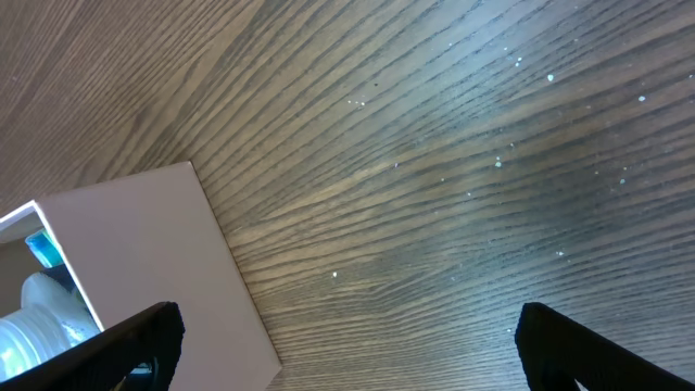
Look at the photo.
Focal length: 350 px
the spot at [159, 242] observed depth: 23 centimeters
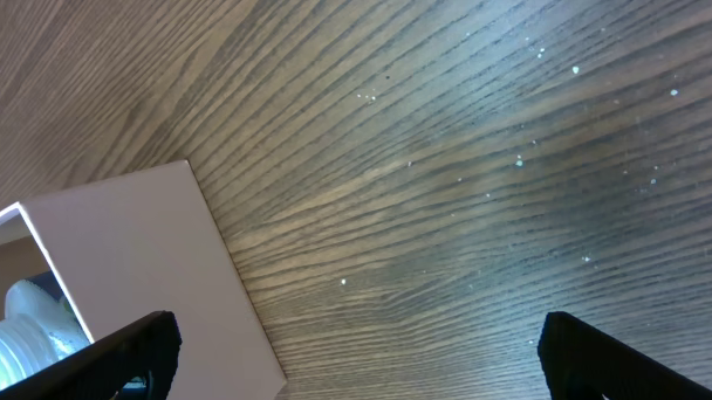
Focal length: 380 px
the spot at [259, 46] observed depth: 22 centimeters
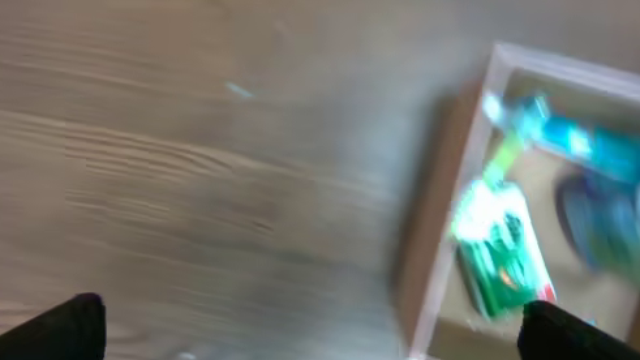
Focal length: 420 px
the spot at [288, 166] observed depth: 35 centimeters
